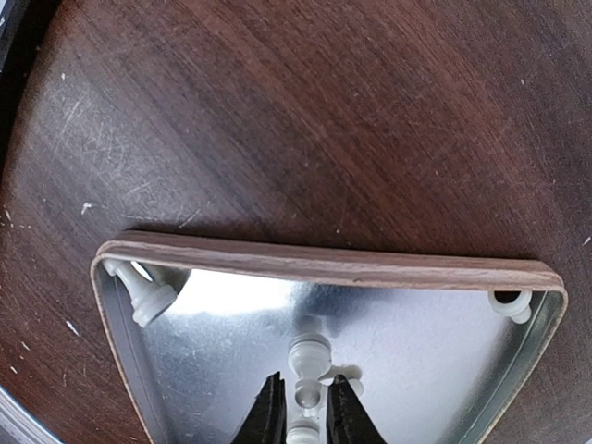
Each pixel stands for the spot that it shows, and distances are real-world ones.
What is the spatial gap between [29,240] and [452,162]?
170mm

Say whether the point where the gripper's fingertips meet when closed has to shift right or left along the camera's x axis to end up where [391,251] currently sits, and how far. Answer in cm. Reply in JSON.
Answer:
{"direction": "right", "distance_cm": 2.7}

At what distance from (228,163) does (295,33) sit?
0.042 m

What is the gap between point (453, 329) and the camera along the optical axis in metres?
0.103

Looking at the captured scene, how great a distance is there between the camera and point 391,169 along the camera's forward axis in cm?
8.8

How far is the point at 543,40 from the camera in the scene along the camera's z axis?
0.069 m

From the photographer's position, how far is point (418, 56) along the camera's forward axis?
3.00 inches

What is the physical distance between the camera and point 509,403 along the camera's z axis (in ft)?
0.324

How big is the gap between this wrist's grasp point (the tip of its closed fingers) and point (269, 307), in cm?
3.0

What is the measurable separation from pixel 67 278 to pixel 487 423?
203 millimetres

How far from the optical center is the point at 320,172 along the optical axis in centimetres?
8.9

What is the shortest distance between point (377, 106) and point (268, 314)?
0.245ft

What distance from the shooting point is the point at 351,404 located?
7.1 centimetres

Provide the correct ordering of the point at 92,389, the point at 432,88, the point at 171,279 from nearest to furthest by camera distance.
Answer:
the point at 432,88 → the point at 171,279 → the point at 92,389

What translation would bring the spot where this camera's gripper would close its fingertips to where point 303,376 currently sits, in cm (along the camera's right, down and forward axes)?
(-0.1, -0.2, 0.5)

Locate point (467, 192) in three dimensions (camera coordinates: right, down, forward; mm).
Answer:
(52, -8, 88)

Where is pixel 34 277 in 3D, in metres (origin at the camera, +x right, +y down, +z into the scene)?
(-0.127, 0.028, 0.110)

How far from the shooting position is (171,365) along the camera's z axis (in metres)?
0.116

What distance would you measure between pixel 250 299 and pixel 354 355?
0.146 feet

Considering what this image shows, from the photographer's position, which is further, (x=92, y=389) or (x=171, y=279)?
(x=92, y=389)

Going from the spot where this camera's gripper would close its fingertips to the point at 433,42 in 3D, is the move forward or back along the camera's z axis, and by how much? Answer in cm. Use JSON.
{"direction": "back", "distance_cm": 1.8}

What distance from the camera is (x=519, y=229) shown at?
9.1 cm

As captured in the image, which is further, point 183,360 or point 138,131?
point 183,360

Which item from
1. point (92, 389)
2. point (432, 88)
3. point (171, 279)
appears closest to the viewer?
point (432, 88)

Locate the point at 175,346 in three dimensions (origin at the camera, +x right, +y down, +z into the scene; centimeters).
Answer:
(-5.0, 5.1, 11.2)

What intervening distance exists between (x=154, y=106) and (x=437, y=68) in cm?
8.5

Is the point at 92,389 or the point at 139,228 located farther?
the point at 92,389
